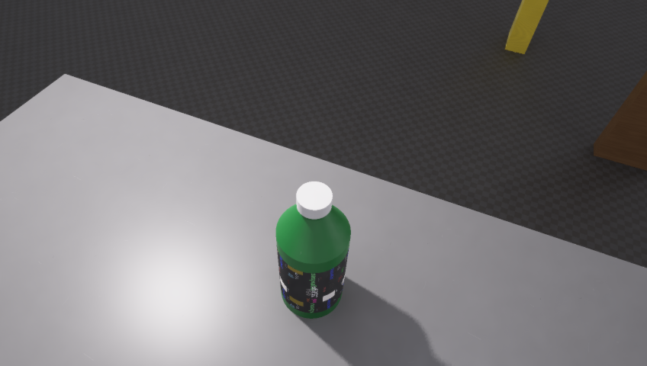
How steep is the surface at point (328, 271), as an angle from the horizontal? About 90°.
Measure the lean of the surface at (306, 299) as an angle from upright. About 0°.
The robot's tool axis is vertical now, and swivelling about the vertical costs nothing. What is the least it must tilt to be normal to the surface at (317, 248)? About 58°.
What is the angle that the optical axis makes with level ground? About 50°.
